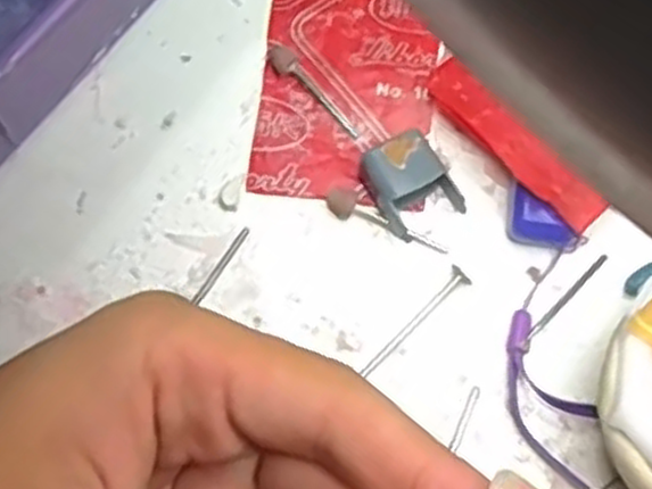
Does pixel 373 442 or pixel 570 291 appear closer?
pixel 373 442

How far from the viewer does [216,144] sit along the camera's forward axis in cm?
29.2

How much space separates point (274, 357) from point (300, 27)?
16.7 centimetres

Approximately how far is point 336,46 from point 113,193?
0.092 meters

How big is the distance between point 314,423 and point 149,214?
141mm

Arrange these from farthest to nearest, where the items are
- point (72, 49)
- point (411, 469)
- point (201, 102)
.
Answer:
point (201, 102)
point (72, 49)
point (411, 469)

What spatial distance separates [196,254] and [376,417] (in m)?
0.134

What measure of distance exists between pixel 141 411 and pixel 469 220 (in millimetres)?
150

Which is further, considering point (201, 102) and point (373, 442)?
point (201, 102)

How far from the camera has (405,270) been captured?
280mm

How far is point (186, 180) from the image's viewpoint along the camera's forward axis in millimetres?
289

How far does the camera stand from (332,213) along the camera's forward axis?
0.284 m

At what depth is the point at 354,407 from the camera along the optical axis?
0.161 meters

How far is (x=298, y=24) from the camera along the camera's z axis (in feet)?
0.993

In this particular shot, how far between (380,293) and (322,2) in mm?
108

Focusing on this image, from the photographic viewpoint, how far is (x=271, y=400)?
0.162m

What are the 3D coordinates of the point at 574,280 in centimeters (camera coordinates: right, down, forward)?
(7.9, 1.1, 27.8)

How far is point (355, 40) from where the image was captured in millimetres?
300

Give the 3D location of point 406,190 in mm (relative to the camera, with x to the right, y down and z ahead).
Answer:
(25, -17, 270)

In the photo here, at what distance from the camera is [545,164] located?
0.269 m

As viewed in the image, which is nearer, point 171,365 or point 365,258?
point 171,365

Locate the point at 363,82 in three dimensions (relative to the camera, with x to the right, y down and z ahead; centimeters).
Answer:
(1.3, -5.6, 29.5)

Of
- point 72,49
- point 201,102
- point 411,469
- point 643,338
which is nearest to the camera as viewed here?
point 411,469
